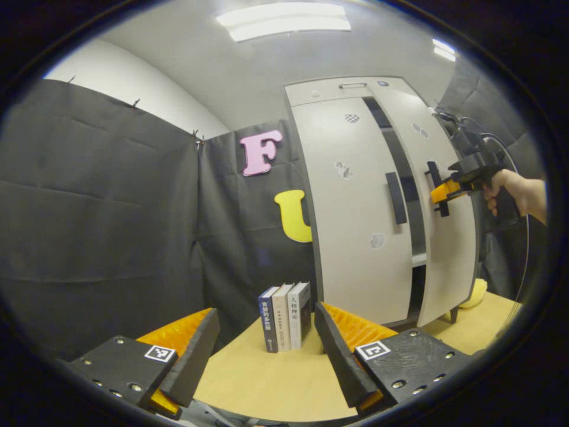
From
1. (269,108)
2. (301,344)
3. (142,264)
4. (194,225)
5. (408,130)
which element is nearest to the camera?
(408,130)

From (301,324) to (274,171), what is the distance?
0.92 metres

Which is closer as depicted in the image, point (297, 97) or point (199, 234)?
point (297, 97)

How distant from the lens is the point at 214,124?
7.126ft

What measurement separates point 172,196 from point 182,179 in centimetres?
16.7

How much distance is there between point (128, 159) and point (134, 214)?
322mm

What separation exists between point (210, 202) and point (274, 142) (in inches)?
23.72

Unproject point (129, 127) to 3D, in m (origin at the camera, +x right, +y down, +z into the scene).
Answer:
(-0.805, -0.533, 0.656)

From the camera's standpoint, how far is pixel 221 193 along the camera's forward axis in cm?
114.2

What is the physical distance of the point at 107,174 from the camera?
0.54m

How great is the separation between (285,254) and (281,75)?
2.21 meters

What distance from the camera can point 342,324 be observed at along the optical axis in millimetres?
108

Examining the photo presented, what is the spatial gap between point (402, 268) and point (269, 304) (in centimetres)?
43.0

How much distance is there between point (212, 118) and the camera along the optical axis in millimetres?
2138

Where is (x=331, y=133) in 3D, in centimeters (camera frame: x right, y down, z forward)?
(15.2, -28.4, 53.5)

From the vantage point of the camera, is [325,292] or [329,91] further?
[329,91]

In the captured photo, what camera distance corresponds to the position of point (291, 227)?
1.02m

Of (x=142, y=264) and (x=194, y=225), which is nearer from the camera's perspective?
(x=142, y=264)

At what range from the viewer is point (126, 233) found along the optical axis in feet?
2.03

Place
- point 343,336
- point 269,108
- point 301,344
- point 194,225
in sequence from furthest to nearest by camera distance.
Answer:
point 269,108
point 194,225
point 301,344
point 343,336

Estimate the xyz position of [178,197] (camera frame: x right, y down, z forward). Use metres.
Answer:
(-0.616, -0.111, 0.977)

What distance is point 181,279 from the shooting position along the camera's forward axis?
2.783ft

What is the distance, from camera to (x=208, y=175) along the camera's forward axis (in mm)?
1162
